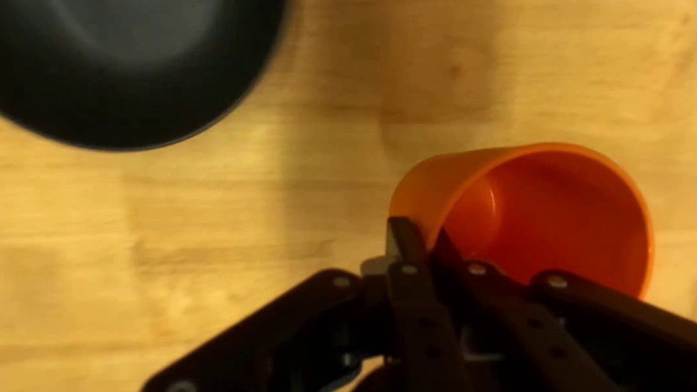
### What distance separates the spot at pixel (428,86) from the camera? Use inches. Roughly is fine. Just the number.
12

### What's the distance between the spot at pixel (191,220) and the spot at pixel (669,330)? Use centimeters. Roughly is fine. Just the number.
27

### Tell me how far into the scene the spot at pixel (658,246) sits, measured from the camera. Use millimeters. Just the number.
358

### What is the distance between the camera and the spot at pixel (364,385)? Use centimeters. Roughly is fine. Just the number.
9

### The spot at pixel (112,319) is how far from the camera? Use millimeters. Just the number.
333

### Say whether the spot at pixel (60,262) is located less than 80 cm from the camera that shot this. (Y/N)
Y

